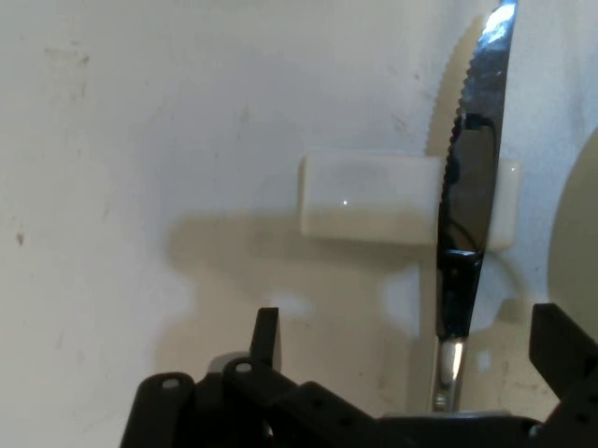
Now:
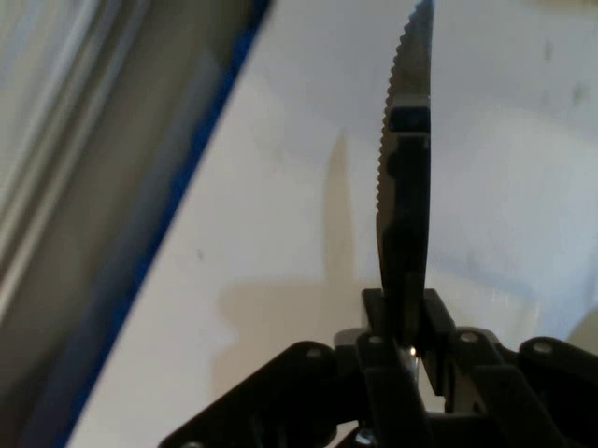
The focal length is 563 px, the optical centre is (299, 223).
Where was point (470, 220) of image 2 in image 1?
[387, 74]
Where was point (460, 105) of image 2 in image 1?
out of view
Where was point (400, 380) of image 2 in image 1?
on the gripper
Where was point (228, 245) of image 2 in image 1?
[59, 213]
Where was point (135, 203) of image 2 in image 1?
out of view
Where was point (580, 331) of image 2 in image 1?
[576, 184]
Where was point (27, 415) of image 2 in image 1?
out of view
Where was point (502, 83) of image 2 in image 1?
out of view
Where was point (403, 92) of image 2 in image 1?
moved
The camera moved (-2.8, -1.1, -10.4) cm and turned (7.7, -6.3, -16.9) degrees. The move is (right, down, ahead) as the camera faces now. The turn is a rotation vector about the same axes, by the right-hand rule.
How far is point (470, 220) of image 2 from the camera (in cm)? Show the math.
Match in image 1: (387, 74)
Lens distortion: small
Without the rotation = (387, 74) rotated by (-7.7, 6.3, 16.9) degrees = (477, 190)
Disparity in y = 190 − 220 = -30 px
Pixels from centre = 190 − 223 = -33 px
Depth = (focal length × move down − pixels from centre × move ahead) / disparity = (563 × (-1.1) − (-33) × (-10.4)) / (-30) = (-619.3 − 343.2) / (-30) = -962.5 / (-30) = 32.1 cm
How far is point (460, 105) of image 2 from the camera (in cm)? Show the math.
Match in image 1: out of view, so can't triangulate
Depth by eye ≈ 32.4 cm
